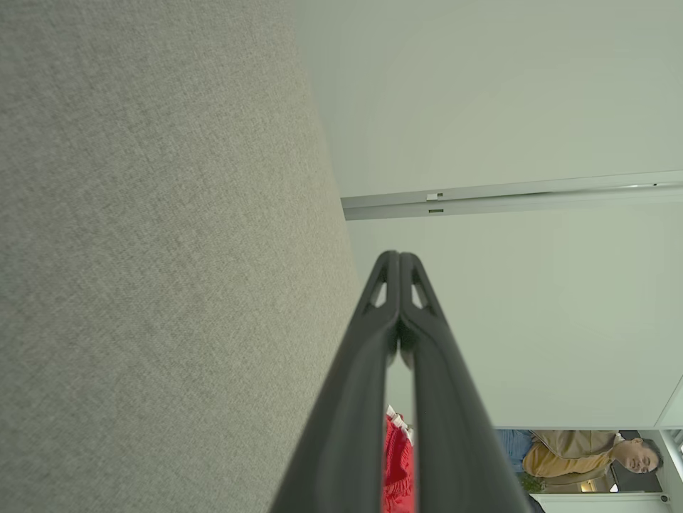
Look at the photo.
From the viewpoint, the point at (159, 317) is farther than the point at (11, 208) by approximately 0.053 metres.
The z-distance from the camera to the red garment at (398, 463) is 0.481 metres.
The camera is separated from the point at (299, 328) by 0.297 metres.
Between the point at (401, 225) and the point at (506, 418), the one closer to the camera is the point at (401, 225).
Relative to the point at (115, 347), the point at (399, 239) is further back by 0.700 metres.
